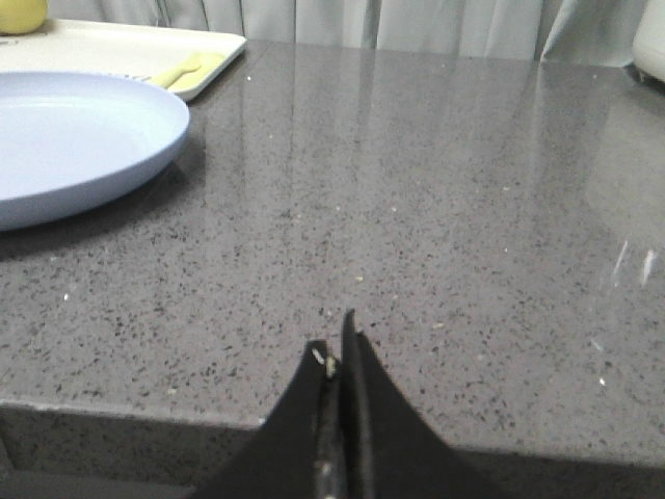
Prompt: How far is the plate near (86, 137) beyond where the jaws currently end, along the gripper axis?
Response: 10.7 in

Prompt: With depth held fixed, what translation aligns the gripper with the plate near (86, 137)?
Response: Left 7.0 in; up 0.3 in

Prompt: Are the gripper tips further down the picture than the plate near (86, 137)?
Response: Yes

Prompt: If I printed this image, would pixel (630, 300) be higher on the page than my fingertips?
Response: Yes

